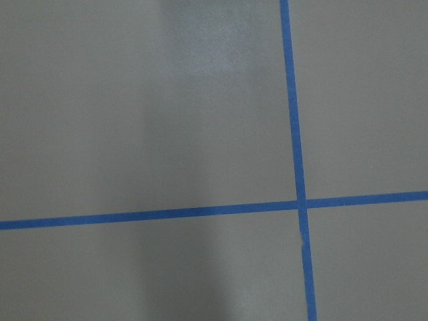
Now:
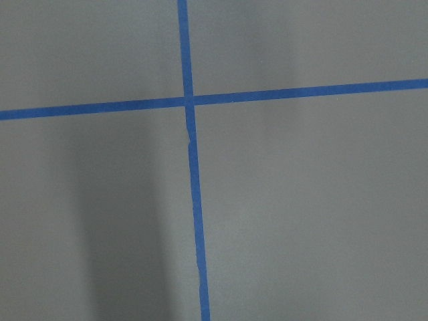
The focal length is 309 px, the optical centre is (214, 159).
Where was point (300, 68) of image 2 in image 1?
[409, 172]
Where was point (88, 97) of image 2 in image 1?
[206, 201]
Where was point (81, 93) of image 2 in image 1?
[200, 198]
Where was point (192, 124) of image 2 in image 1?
[305, 226]
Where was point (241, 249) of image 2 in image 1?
out of view
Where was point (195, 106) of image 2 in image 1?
[308, 209]
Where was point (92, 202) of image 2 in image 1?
[207, 303]
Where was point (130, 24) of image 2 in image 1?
[246, 134]
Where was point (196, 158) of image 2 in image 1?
[310, 260]
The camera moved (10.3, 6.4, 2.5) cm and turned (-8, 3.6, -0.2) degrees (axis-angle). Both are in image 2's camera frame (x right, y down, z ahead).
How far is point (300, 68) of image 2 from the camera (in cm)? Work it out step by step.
In image 1: (409, 172)
Lens distortion: small
With the camera's turn undone = (409, 172) rotated by (8, -3.6, 0.2) degrees = (384, 130)
Disparity in x = 384 − 300 = 84 px
Pixels from centre = 384 − 214 = 170 px
Depth = (focal length × move right − pixels from centre × move ahead) ÷ disparity = (309 × 10.3 − 170 × 2.5) ÷ 84 = (3182.7 − 425) ÷ 84 = 2757.7 ÷ 84 = 32.8 cm
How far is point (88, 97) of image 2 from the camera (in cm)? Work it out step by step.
In image 1: (206, 201)
Lens distortion: small
With the camera's turn undone = (206, 201) rotated by (8, -3.6, 0.2) degrees = (187, 158)
Disparity in x = 187 − 88 = 99 px
Pixels from centre = 187 − 214 = -27 px
Depth = (focal length × move right − pixels from centre × move ahead) ÷ disparity = (309 × 10.3 − (-27) × 2.5) ÷ 99 = (3182.7 − (-67.5)) ÷ 99 = 3250.2 ÷ 99 = 32.8 cm
